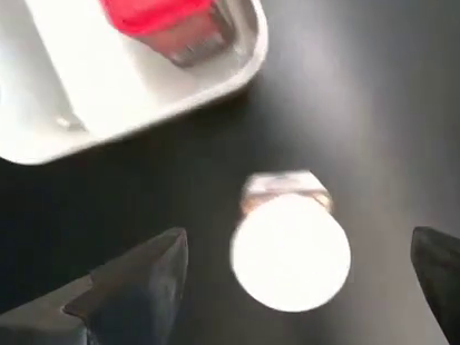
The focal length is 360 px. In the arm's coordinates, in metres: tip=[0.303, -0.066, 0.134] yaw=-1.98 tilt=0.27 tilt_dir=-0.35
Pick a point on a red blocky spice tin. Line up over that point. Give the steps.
Red blocky spice tin: pixel (167, 12)
Where the gripper would land: (288, 190)
Offset right in the image ≈ -0.055 m
Offset up in the image ≈ 0.086 m
Image right, in the arm's axes = (cos(yaw), sin(yaw)) = (cos(-1.98), sin(-1.98)) = (-0.398, -0.917)
Image up, in the arm's axes = (-sin(yaw), cos(yaw)) = (0.917, -0.398)
Move = offset right × image right + offset up × image up = -0.055 × (-0.398, -0.917) + 0.086 × (0.917, -0.398) = (0.101, 0.016) m
Target = tip + move = (0.303, -0.066) + (0.101, 0.016) = (0.404, -0.050) m
Length of the move = √(0.101² + 0.016²) = 0.102 m
Lined up before moving (within 0.02 m)? 0.102 ≥ 0.02, so no
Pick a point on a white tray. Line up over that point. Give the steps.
White tray: pixel (85, 86)
Where the gripper would land: (288, 190)
Offset right in the image ≈ -0.134 m
Offset up in the image ≈ 0.070 m
Image right, in the arm's axes = (cos(yaw), sin(yaw)) = (cos(-1.98), sin(-1.98)) = (-0.398, -0.917)
Image up, in the arm's axes = (-sin(yaw), cos(yaw)) = (0.917, -0.398)
Move = offset right × image right + offset up × image up = -0.134 × (-0.398, -0.917) + 0.070 × (0.917, -0.398) = (0.118, 0.095) m
Target = tip + move = (0.303, -0.066) + (0.118, 0.095) = (0.421, 0.029) m
Length of the move = √(0.118² + 0.095²) = 0.151 m
Lined up before moving (within 0.02 m)? 0.151 ≥ 0.02, so no
